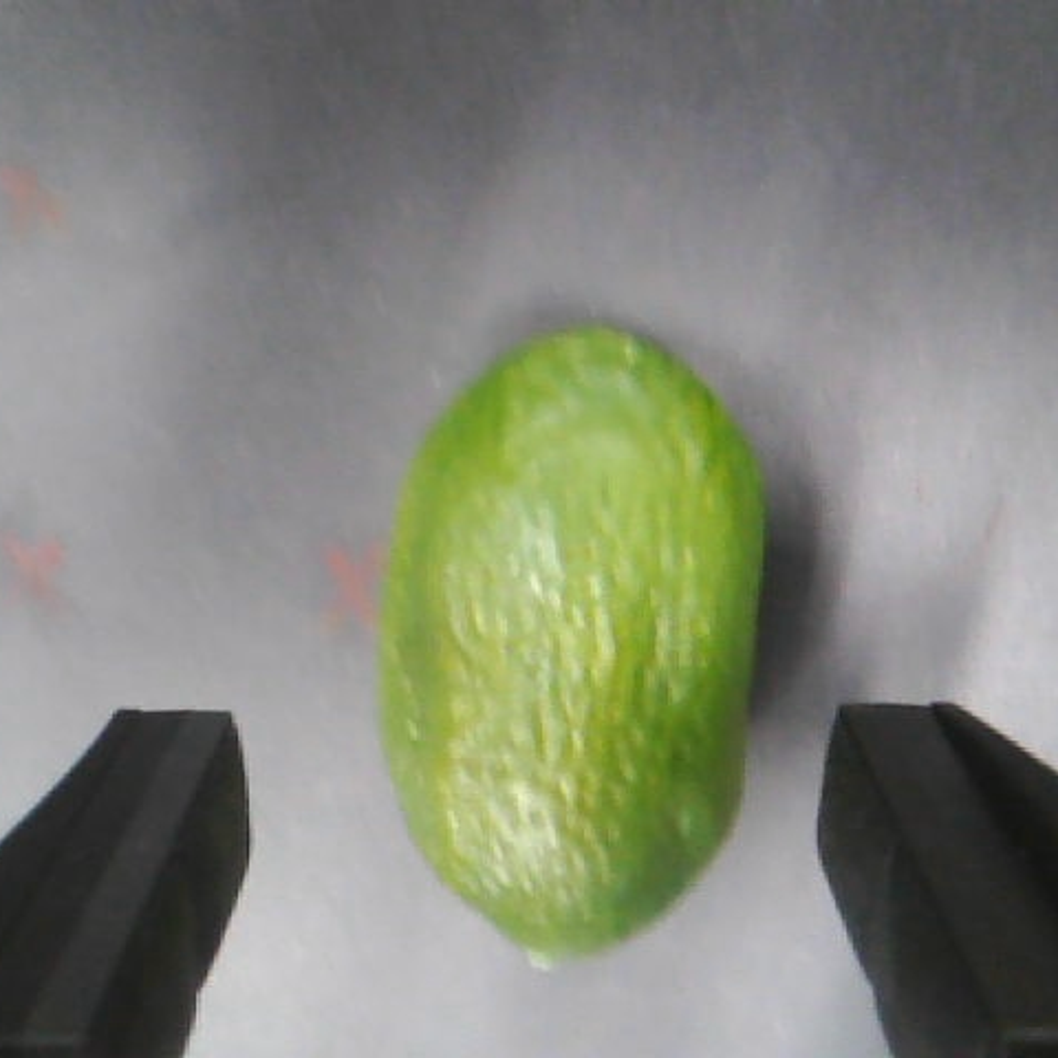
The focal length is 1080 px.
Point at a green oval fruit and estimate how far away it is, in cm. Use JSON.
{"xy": [567, 622], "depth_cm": 12.7}
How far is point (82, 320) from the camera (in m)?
0.179
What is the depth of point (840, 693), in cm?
17.1
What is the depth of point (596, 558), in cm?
12.6
